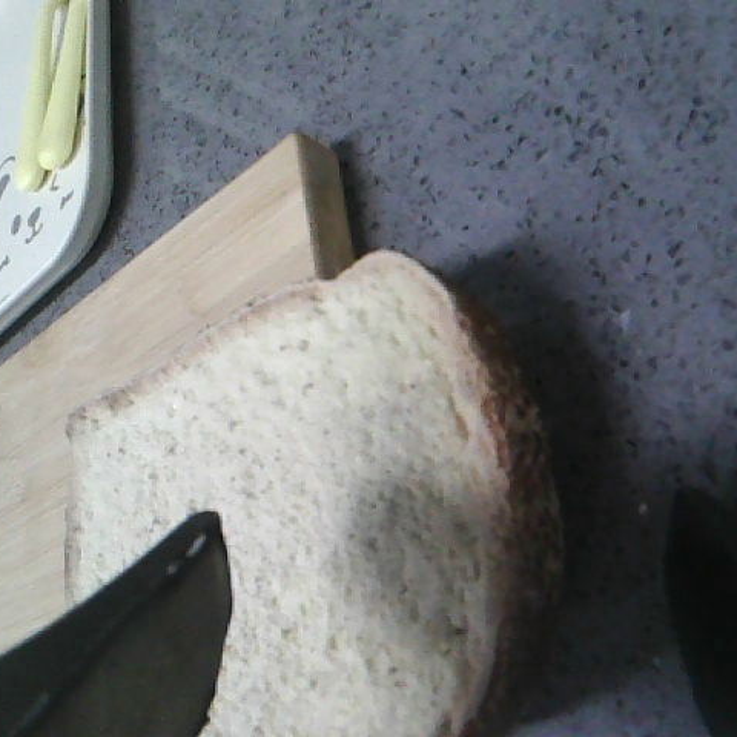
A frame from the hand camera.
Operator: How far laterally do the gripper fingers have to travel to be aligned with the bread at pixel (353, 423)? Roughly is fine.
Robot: Left by 2 centimeters
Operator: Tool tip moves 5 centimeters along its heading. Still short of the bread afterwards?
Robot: No
